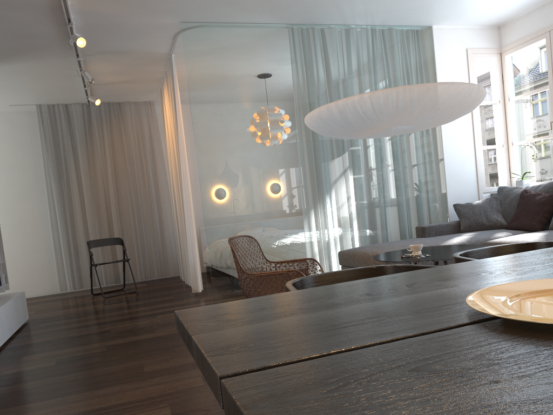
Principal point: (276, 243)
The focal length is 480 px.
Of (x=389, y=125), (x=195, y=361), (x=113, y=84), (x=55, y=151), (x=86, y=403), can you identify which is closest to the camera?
(x=195, y=361)

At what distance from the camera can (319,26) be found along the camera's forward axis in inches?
198

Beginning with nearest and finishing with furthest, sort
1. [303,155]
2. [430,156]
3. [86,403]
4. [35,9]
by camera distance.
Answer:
[86,403], [35,9], [303,155], [430,156]

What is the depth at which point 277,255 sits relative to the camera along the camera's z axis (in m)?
4.96

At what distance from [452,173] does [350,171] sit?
134 centimetres

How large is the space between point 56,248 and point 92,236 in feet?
1.73

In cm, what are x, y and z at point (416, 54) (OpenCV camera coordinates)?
(159, -214, 541)

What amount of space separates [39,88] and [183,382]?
5134mm

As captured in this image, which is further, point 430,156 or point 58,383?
point 430,156

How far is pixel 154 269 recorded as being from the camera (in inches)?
296

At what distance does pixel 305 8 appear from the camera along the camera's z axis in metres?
4.59

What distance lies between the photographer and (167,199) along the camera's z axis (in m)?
7.50

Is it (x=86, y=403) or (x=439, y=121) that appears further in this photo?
(x=439, y=121)

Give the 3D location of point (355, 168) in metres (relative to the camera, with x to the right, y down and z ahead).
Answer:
(0.86, -0.82, 5.21)

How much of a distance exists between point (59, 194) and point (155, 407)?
5.51 m

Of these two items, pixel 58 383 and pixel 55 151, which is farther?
pixel 55 151

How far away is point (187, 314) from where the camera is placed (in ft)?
3.56

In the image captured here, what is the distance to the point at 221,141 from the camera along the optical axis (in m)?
4.74

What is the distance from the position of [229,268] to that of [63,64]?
3025 millimetres

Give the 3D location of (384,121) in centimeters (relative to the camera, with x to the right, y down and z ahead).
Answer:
(81, -92, 361)

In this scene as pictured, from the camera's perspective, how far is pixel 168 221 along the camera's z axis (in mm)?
7463

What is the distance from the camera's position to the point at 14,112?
708 cm

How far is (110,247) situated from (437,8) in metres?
5.40
